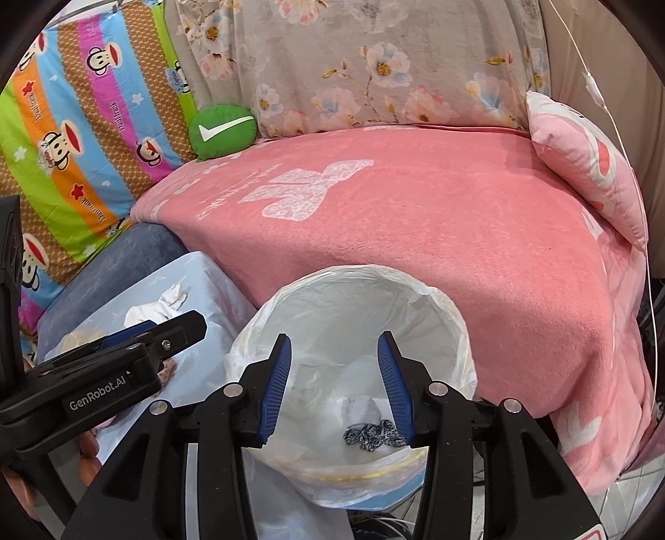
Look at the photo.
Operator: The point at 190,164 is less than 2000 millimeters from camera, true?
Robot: Yep.
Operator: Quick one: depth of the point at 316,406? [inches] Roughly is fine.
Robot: Looks like 15 inches.
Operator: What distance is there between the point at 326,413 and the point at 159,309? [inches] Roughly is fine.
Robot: Straight line: 13 inches.
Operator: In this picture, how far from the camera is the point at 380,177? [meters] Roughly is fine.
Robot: It's roughly 0.46 meters from the lens.
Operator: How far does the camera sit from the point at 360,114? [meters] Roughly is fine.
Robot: Approximately 0.81 meters.
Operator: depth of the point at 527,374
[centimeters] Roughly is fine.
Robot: Roughly 25 centimeters.
